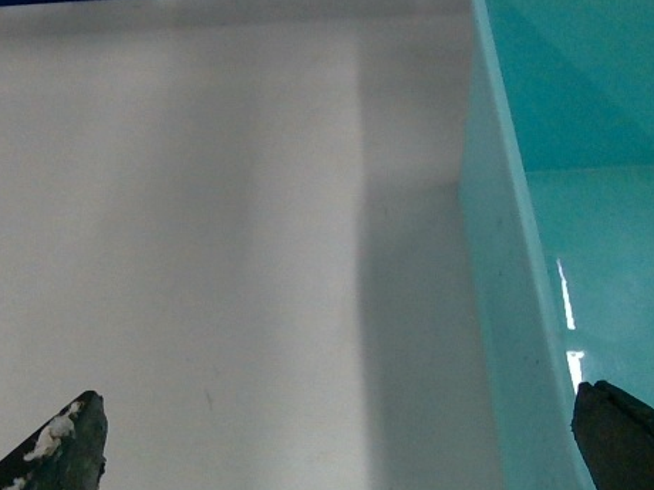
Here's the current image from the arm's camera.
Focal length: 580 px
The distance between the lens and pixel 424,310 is twenty-five centimetres.
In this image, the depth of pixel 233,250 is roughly twenty-seven centimetres.
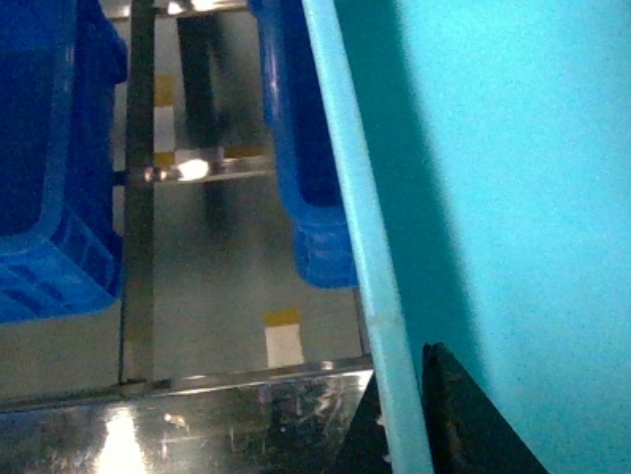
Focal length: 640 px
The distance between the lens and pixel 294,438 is seventeen centimetres.
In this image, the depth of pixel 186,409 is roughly eighteen centimetres.
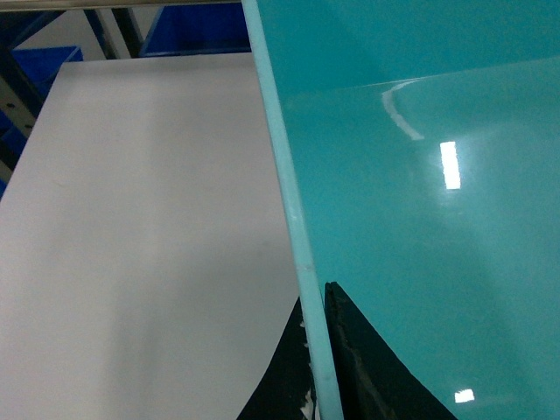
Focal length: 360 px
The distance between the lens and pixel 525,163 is eighteen centimetres.
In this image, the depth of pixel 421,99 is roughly nineteen centimetres.
